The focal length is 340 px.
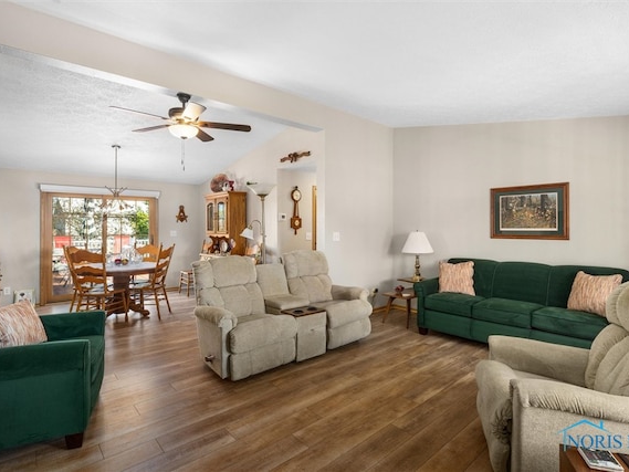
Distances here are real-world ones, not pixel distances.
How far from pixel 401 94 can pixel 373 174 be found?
1.50 m

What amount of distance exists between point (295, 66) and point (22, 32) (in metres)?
2.02

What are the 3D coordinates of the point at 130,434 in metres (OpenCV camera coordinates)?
(-1.15, 1.25, 2.21)

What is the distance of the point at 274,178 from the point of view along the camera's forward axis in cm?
571

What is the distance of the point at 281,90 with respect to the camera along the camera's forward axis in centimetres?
390

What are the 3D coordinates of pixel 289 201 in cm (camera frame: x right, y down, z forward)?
(-42, -58, 585)

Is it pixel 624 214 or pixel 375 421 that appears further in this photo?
pixel 624 214

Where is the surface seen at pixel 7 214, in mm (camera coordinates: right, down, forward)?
(-4954, -341, 5745)

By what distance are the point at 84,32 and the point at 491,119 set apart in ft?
14.3

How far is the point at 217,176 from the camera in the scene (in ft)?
22.6

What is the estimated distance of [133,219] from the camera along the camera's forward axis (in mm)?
7012

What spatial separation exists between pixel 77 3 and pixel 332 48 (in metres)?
1.82

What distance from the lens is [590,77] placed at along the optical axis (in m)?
2.94

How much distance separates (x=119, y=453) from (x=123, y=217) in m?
5.77

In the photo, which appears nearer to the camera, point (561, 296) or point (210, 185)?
point (561, 296)

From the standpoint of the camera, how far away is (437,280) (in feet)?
14.5

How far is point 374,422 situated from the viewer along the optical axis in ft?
7.57

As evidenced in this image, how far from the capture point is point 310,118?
429 centimetres

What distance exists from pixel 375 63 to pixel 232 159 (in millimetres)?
4039

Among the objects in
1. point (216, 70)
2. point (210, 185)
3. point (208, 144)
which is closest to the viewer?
point (216, 70)

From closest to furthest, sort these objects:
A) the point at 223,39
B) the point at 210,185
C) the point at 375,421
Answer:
the point at 375,421
the point at 223,39
the point at 210,185

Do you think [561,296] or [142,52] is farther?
[561,296]

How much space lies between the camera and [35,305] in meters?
5.93
